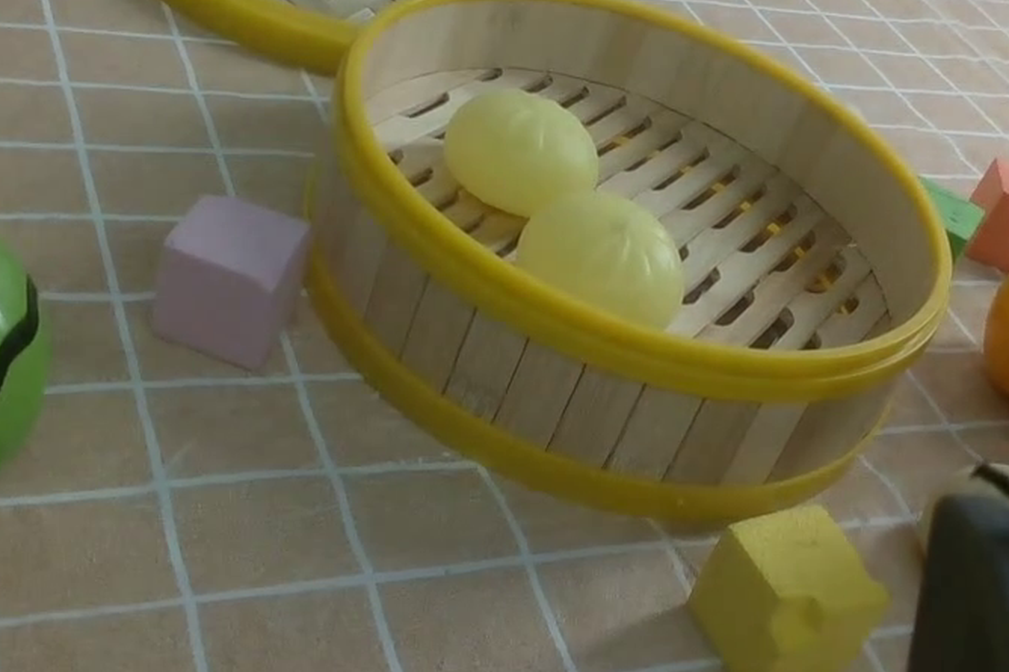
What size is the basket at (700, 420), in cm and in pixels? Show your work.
Physical size ≈ 19.0 cm
Opposite edges: (332, 128), (897, 381)
Size in the image = sqrt((897 - 332)^2 + (381 - 128)^2) = 619 px
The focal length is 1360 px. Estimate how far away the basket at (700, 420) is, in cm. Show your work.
Distance = focal length * physical size / size in the image = 1360 * 19.0 / 619 = 41.7 cm
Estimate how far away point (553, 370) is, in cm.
38.6
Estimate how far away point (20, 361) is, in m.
0.316
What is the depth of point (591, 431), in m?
0.395
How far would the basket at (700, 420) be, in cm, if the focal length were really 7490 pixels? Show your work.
Distance = focal length * physical size / size in the image = 7490 * 19.0 / 619 = 229.9 cm
